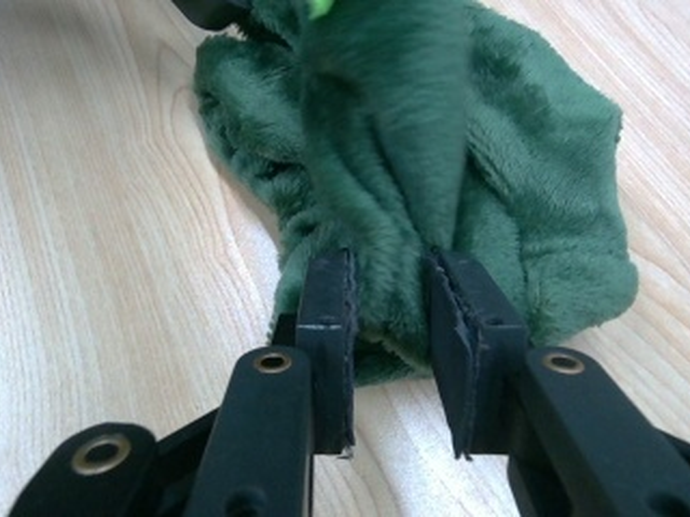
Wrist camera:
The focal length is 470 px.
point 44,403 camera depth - 14 centimeters.
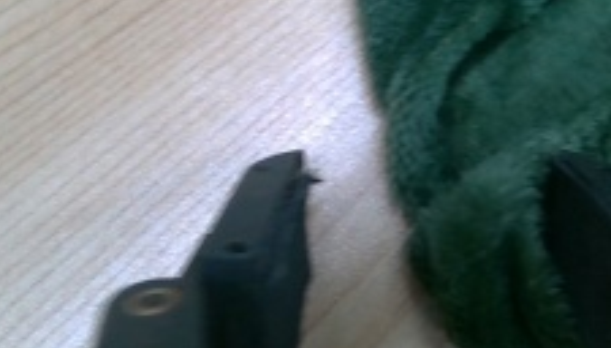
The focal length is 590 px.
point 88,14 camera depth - 12 centimeters.
